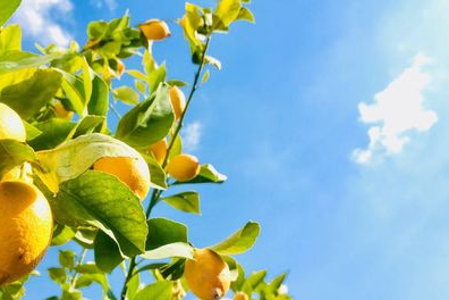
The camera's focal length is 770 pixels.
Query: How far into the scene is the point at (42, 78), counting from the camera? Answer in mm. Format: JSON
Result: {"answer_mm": 706}
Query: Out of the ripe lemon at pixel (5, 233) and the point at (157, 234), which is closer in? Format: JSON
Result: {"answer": "ripe lemon at pixel (5, 233)"}
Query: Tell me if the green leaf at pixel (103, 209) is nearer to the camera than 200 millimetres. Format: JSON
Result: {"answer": false}
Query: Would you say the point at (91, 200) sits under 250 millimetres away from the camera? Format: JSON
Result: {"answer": false}
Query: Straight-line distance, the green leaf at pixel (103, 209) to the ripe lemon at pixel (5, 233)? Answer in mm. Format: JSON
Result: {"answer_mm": 80}
